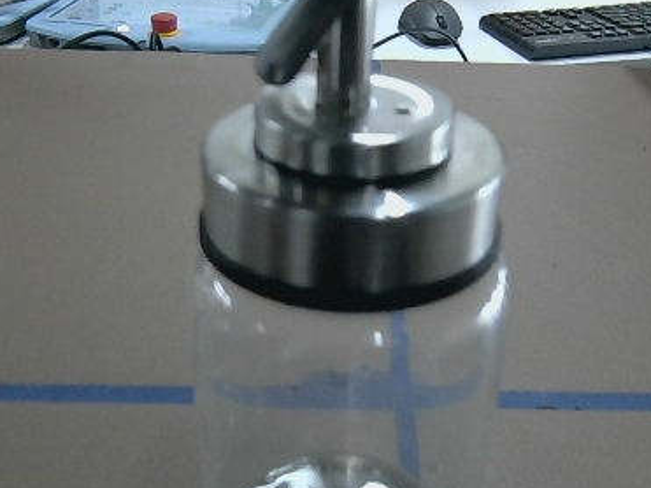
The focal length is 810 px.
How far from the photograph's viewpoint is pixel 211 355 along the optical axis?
0.494 ft

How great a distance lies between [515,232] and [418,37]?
24.20 inches

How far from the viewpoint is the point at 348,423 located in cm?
15.1

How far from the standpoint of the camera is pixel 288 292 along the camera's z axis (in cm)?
13.3

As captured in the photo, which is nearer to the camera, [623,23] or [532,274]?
[532,274]

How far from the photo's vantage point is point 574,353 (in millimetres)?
350

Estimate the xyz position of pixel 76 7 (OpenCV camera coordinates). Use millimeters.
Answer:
(-300, -284, 991)

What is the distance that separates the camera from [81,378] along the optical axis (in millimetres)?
329

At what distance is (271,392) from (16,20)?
3.040 ft

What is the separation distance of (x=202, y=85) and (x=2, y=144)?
155mm

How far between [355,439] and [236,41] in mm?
810

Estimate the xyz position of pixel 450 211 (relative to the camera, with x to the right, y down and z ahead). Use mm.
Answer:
(20, -5, 129)

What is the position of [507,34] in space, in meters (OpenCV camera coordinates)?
(0.227, -0.260, 1.012)

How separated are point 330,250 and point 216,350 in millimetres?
35

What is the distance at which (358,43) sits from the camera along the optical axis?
0.419ft

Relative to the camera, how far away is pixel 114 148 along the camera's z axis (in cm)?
51.0

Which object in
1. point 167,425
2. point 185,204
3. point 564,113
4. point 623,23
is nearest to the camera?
point 167,425

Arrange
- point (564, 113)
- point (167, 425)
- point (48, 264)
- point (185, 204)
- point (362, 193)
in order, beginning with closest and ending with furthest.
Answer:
point (362, 193) → point (167, 425) → point (48, 264) → point (185, 204) → point (564, 113)

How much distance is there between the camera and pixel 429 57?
95.8 cm

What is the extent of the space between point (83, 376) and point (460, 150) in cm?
23.7

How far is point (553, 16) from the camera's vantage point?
1.067 metres

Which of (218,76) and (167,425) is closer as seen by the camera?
(167,425)
